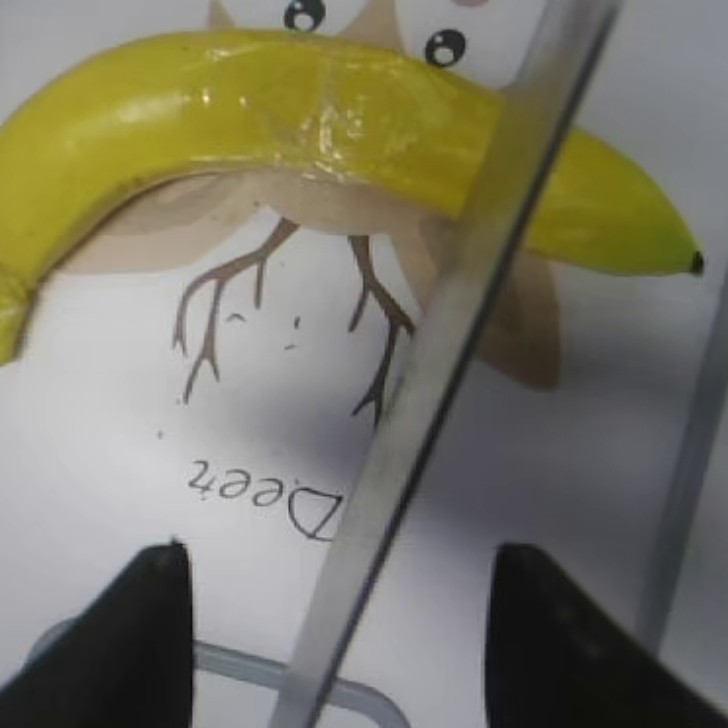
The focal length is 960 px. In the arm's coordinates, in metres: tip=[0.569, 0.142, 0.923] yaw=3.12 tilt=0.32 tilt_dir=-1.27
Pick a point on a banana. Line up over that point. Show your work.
Banana: at (258, 116)
Going straight down, the gripper lands at: (383, 461)
Offset right in the picture ≈ -0.029 m
Offset up in the picture ≈ 0.083 m
Picture right, in the arm's axes = (cos(yaw), sin(yaw)) = (cos(3.12), sin(3.12)) = (-1.000, 0.022)
Picture up, in the arm's axes = (-sin(yaw), cos(yaw)) = (-0.022, -1.000)
Move = offset right * picture right + offset up * picture up = -0.029 * (-1.000, 0.022) + 0.083 * (-0.022, -1.000) = (0.027, -0.084) m
Goal = tip + move = (0.569, 0.142) + (0.027, -0.084) = (0.596, 0.058) m
Distance to move = sqrt(0.027^2 + (-0.084)^2) = 0.088 m
Lined up to begin with (within 0.02 m)? 0.088 >= 0.02, so no
